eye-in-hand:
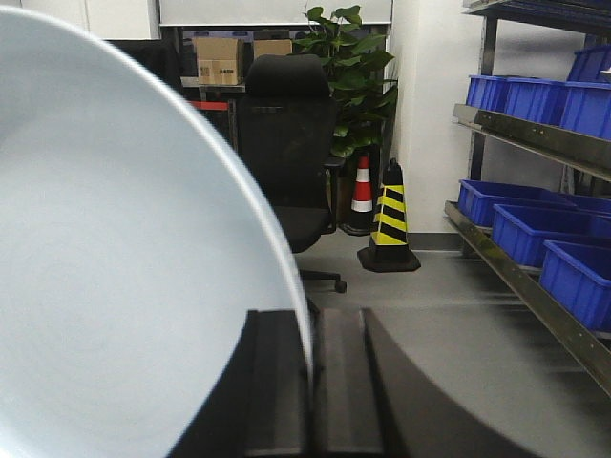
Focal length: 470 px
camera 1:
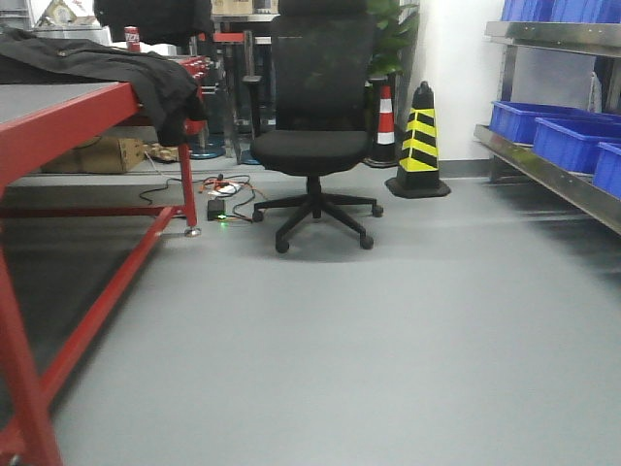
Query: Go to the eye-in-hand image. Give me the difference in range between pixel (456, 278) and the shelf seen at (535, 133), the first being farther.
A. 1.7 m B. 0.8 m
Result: B.
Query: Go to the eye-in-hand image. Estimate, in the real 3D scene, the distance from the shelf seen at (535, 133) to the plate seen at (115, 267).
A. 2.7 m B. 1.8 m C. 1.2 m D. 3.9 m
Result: B.
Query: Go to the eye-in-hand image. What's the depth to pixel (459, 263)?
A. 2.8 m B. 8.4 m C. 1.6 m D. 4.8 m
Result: A.
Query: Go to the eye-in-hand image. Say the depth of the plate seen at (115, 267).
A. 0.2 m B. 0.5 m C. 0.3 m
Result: A.
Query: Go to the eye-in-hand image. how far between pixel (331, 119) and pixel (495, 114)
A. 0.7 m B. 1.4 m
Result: A.
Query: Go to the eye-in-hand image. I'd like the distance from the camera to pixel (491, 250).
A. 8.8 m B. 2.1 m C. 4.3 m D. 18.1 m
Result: B.
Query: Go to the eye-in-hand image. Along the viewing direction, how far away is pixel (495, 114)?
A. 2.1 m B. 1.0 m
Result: A.
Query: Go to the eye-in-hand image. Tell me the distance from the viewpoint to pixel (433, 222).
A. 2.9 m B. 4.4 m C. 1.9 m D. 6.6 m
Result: A.
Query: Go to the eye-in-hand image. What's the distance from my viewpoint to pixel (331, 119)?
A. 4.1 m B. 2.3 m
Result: B.
